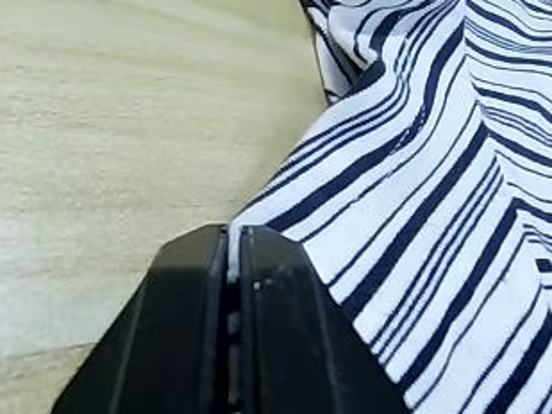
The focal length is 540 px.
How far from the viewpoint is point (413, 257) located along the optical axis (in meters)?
0.122

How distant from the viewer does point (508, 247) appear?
0.144 m

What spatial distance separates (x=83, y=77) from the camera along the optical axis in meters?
0.114

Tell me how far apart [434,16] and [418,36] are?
1.2 centimetres

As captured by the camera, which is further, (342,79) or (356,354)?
(342,79)

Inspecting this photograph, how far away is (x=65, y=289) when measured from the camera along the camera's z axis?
9.4 cm

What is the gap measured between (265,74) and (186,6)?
0.088ft

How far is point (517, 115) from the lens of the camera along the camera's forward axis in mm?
177

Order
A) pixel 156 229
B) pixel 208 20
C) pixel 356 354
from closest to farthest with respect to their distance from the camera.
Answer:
pixel 356 354
pixel 156 229
pixel 208 20

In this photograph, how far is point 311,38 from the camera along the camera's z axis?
15.0 cm

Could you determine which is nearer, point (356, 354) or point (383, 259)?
point (356, 354)

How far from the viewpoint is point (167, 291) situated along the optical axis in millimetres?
76

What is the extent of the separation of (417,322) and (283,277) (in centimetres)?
5.2

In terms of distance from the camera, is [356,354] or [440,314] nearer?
[356,354]

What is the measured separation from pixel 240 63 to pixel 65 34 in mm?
44

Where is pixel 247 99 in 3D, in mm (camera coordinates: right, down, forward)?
(-7, -27, 136)

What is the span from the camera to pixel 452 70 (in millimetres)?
161

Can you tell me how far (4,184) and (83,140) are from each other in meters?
0.019

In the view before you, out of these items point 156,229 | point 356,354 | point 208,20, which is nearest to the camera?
point 356,354

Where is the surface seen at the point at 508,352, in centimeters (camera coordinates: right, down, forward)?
(5.3, 3.4, 12.7)

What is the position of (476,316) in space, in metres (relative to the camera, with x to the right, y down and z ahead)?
(0.046, 0.025, 0.126)

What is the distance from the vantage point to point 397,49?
14.7cm
